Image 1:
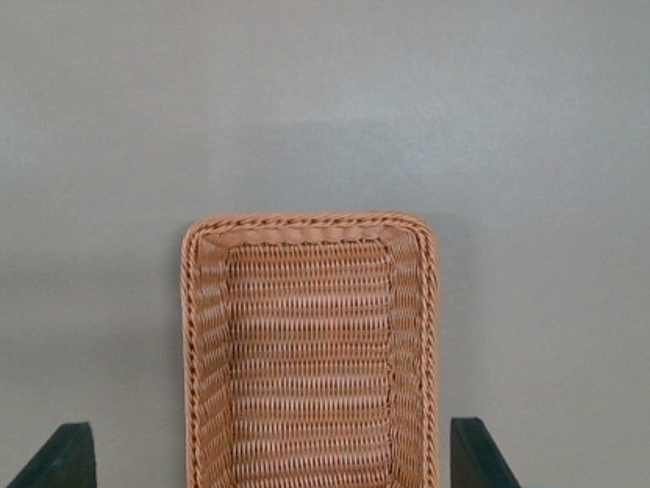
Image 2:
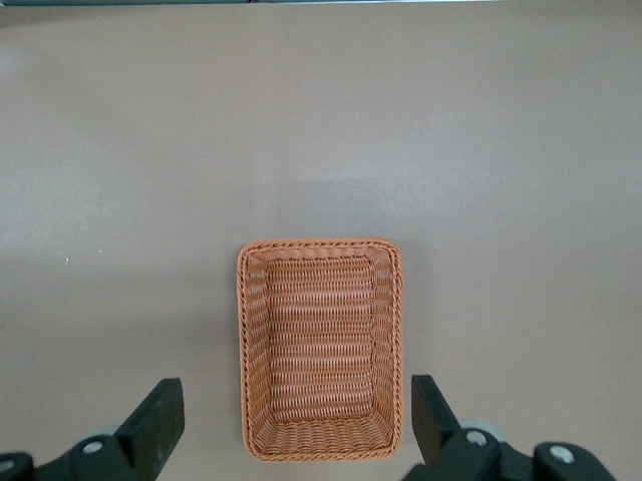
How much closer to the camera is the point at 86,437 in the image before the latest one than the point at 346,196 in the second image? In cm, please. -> 48.0 cm
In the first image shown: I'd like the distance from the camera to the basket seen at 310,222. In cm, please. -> about 59.6 cm
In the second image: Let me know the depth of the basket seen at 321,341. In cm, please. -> about 63.9 cm
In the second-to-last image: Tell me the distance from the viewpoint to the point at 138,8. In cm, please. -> about 60.9 cm
